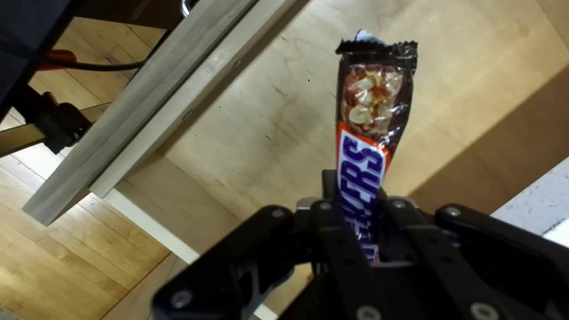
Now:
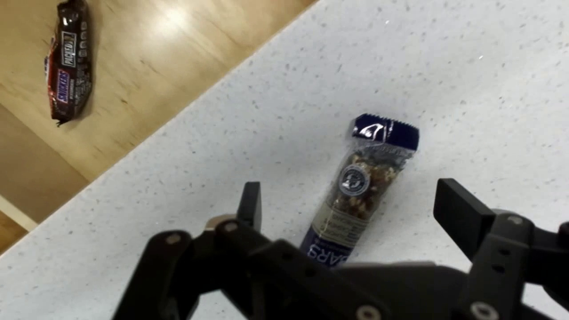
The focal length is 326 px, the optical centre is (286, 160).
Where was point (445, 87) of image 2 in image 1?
out of view
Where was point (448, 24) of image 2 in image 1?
out of view
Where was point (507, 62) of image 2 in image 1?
out of view
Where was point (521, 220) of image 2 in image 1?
on the gripper
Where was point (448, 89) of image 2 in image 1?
out of view
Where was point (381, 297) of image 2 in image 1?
on the gripper
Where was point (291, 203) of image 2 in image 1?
out of view
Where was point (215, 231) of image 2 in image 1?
on the gripper
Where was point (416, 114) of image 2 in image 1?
out of view
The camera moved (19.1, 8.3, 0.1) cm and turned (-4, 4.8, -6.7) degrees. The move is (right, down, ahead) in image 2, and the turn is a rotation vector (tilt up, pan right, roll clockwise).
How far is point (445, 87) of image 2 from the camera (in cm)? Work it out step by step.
Same point in image 1: out of view, so can't triangulate
Estimated depth ≈ 21.0 cm
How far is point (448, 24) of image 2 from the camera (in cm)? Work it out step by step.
Same point in image 1: out of view, so can't triangulate
Estimated depth ≈ 19.4 cm
